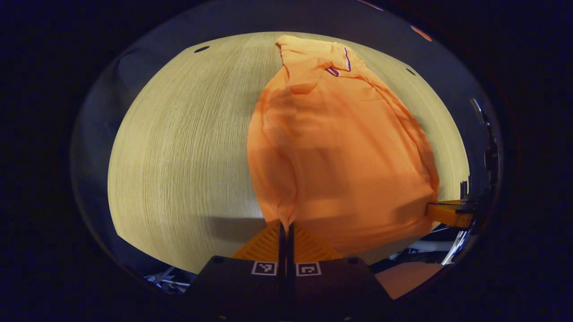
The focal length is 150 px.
1. How far off is the pale wooden table at (179, 147) from the point at (262, 117)? A rough figure will do. Write numbers in words.
Thirteen centimetres.
2. Compute the depth of the point at (169, 184) in camera coordinates. A rough figure will do. Write numbers in words.
Fifteen centimetres.
3. What's the camera's distance to the pale wooden table at (179, 147)? A rough figure will do. Write numbers in words.
Sixteen centimetres.
4. Find the depth of the orange shirt at (340, 147). A rough figure will do. Write numbers in words.
Eighteen centimetres.
5. What's the range from the camera to the point at (262, 117)? A rough figure will do. Write numbers in words.
Eighteen centimetres.
6. what is distance of the point at (246, 256) to the camera
A rough figure will do. Write numbers in words.
Eight centimetres.
